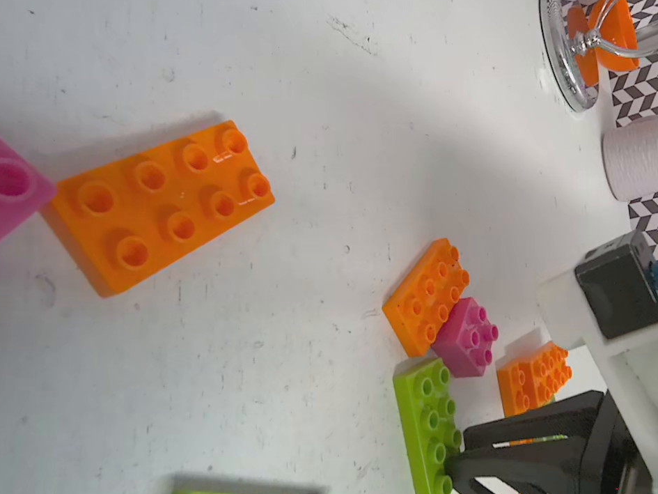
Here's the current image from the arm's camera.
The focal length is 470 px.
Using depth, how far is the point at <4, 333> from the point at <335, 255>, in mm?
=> Looks like 118 mm.
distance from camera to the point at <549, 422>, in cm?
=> I'd say 21.5 cm.
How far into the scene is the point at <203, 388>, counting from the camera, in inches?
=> That's 6.9 in.
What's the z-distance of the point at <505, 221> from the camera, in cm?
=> About 35.4 cm.
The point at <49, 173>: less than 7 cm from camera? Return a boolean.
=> false
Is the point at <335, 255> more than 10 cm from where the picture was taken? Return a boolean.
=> true
